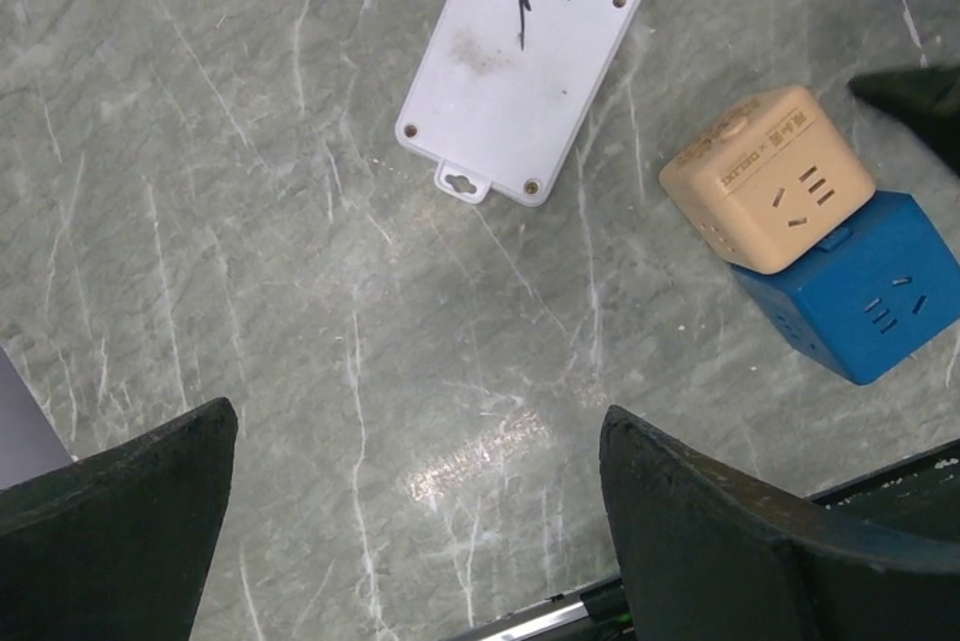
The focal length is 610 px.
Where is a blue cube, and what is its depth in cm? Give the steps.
Location: (874, 290)
Edge pixels: (825, 238), (909, 354)
Apparent size = sqrt((909 - 825)^2 + (354 - 238)^2) = 143 px
True size ≈ 6.3 cm
Distance from the camera = focal length * true size / apparent size = 610 * 6.3 / 143 = 26.9 cm
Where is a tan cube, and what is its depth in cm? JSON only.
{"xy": [767, 183], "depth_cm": 24.6}
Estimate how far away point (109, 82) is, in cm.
32.1
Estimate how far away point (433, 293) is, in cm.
32.9
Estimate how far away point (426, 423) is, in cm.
34.4
